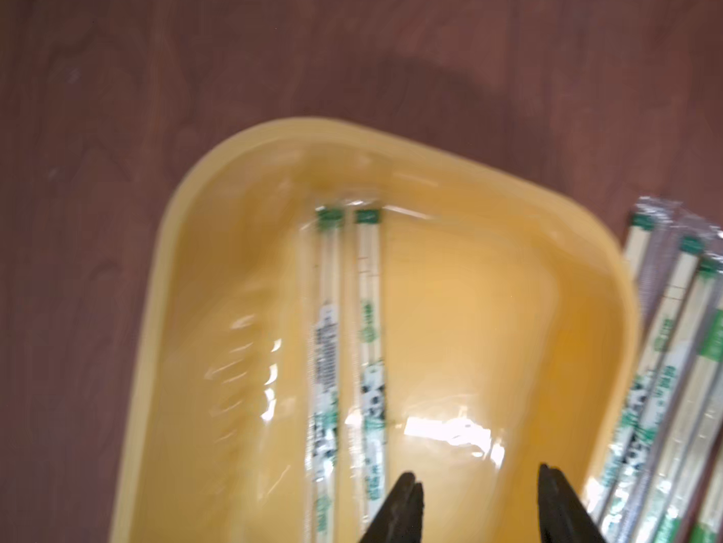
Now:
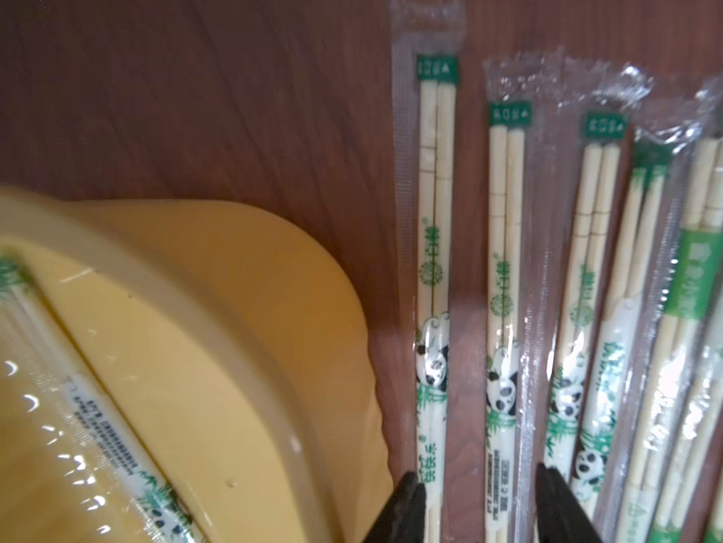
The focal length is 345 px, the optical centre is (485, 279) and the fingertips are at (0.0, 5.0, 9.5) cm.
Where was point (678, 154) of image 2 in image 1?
out of view
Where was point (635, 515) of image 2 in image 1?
[657, 499]
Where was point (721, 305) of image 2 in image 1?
out of view
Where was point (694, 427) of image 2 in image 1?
[702, 437]
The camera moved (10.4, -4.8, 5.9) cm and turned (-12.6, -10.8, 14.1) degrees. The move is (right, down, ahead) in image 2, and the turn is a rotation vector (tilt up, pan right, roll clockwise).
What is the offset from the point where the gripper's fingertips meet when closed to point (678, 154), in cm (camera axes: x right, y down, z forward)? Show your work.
Same point in image 1: out of view, so can't triangulate
Depth ≈ 10.2 cm
Right of the camera ≈ 5.7 cm
Down from the camera ≈ -3.5 cm
Offset = (right, down, depth) - fingertips = (5.7, -3.5, 10.2) - (0.0, 5.0, 9.5) = (5.7, -8.5, 0.7) cm
Between the fingers? no
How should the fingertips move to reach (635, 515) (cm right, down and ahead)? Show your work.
Same point in image 1: (657, 499)
Lens distortion: small
Corrected for the turn = (657, 499) rotated by (12.6, 10.8, -14.1) degrees = (767, 370)
Parallax in y = 370 - 515 = -145 px
Pixels from centre = 370 - 279 = 91 px
Depth = (focal length · move down - pixels from centre · move ahead) / parallax = (345 · (-4.8) - 91 · 5.9) / (-145) = (-1656 - 536.9) / (-145) = -2192.9 / (-145) = 15.1 cm
Right of the camera ≈ 6.6 cm
Down from the camera ≈ 9.6 cm
Offset = (right, down, depth) - fingertips = (6.6, 9.6, 15.1) - (0.0, 5.0, 9.5) = (6.6, 4.6, 5.6) cm
Between the fingers? no
